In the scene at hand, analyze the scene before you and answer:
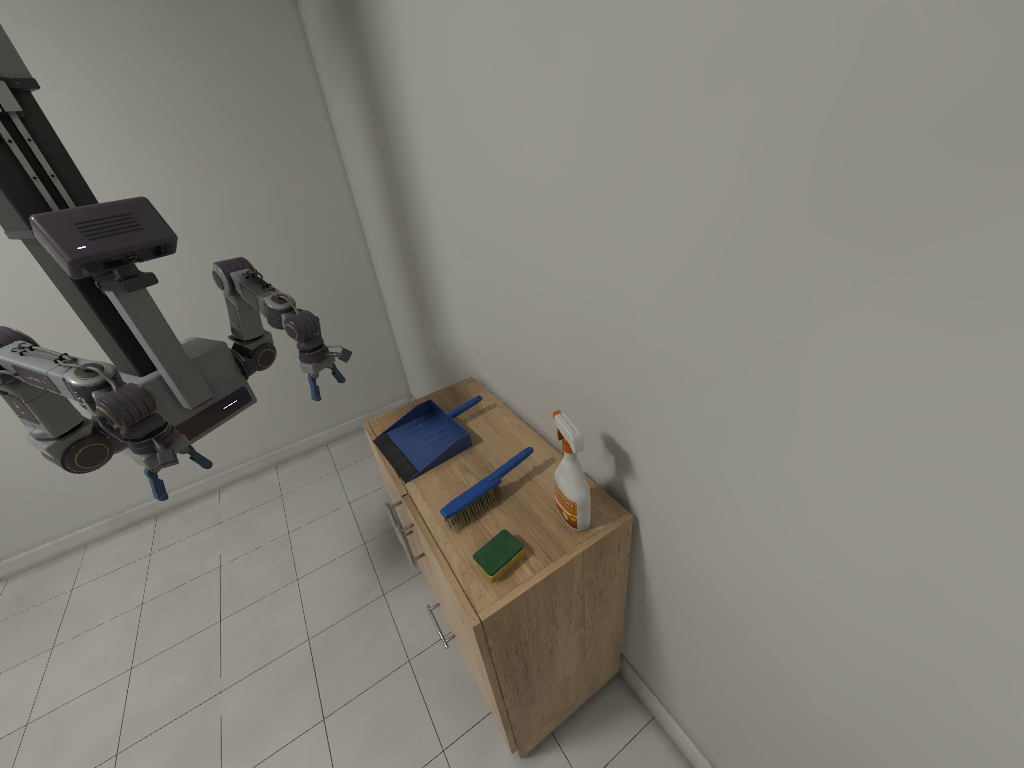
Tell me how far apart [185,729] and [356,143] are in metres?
2.238

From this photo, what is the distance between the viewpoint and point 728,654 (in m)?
0.841

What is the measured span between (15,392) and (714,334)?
122.5 centimetres

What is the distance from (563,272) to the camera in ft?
2.731

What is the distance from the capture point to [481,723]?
1.282 m

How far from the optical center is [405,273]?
1.798m

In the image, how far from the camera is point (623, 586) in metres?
1.071

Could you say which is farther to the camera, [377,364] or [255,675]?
[377,364]

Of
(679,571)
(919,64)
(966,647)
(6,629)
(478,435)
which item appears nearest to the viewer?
(919,64)

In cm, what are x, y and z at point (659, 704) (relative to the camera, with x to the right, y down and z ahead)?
(43.8, 95.1, 119.8)

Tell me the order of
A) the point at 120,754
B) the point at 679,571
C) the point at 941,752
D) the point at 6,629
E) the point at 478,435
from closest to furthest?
the point at 941,752, the point at 679,571, the point at 478,435, the point at 120,754, the point at 6,629

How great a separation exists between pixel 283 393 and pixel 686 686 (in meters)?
2.266

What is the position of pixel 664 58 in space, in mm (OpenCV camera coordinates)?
(189, -404, 501)

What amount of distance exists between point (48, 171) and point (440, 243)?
860 mm

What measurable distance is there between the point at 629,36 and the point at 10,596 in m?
3.143

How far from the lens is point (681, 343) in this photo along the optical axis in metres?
0.643

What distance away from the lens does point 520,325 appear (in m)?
1.074

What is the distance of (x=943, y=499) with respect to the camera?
0.427 metres

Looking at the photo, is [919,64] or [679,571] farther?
[679,571]

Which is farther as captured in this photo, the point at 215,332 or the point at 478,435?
the point at 215,332

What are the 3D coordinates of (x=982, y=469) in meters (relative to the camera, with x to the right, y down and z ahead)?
(0.456, 0.083, 0.391)

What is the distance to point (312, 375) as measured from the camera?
1.007 m

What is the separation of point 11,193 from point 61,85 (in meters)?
1.201
